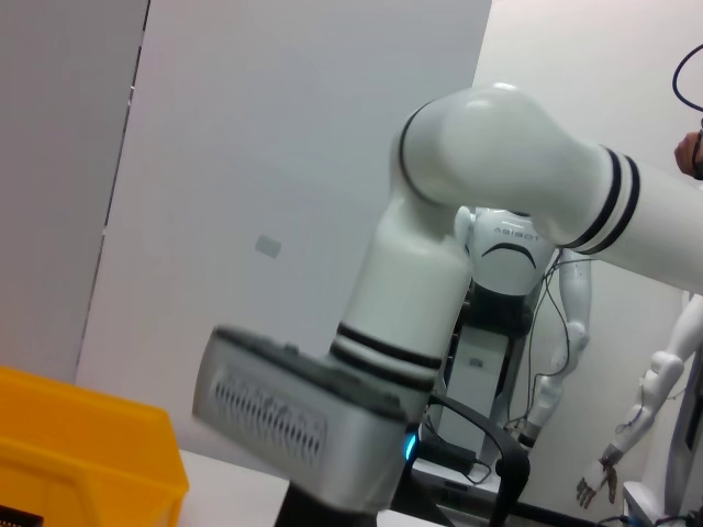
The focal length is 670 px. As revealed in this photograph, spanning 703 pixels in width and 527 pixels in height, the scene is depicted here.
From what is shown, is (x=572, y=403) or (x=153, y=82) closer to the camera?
(x=153, y=82)

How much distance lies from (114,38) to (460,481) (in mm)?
2029

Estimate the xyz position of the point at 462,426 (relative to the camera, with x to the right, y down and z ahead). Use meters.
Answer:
(0.461, 0.624, 2.606)

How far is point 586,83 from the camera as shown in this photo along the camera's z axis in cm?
252.6

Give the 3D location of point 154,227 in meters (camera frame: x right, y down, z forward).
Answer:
(-0.236, -0.048, 0.834)

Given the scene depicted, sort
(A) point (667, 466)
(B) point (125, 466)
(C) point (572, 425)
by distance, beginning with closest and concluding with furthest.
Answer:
(B) point (125, 466) → (A) point (667, 466) → (C) point (572, 425)

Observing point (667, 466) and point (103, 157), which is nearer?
point (103, 157)

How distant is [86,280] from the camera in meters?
0.825

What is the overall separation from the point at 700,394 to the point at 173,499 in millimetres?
2313

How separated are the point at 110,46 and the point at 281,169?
23.6 cm

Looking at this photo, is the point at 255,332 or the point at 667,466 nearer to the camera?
the point at 255,332

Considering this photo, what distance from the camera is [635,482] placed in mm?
2663

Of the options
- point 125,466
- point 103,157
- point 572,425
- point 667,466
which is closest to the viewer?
point 125,466

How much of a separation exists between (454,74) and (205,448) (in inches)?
22.00

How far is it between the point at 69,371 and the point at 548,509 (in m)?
2.427

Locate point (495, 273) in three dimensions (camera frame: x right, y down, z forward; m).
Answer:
(0.536, 0.027, 2.367)

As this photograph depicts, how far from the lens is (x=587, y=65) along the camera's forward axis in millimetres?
2518

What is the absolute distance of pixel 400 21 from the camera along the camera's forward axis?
804 mm

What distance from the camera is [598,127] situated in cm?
254.5

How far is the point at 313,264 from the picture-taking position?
83.2cm

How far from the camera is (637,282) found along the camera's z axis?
2671 mm

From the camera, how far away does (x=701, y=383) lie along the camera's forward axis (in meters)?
2.382

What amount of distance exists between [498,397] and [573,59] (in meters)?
1.325
